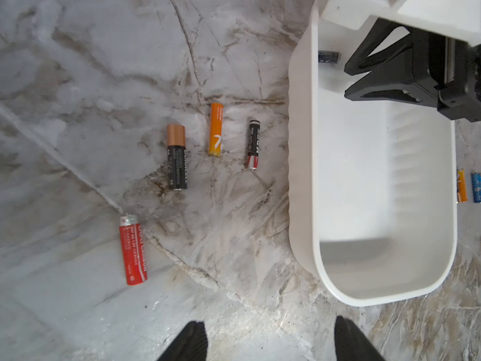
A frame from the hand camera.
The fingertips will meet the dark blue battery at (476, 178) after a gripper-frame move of 11.8 inches right, 1.7 inches down and 10.1 inches forward.
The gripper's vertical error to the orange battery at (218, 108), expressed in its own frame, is 2.4 inches up.
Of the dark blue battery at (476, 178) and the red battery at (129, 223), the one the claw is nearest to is the red battery.
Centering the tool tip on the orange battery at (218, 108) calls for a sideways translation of 1.8 inches left.
